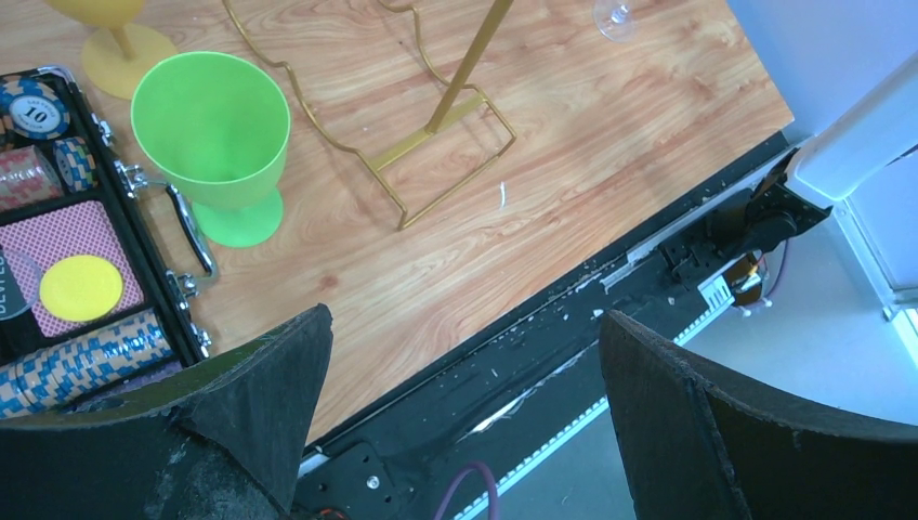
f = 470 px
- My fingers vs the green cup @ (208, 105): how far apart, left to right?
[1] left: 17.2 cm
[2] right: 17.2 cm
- 1
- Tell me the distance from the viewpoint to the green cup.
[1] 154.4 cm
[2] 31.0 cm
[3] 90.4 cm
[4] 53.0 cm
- 2
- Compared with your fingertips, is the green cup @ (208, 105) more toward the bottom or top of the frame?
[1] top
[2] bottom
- 1
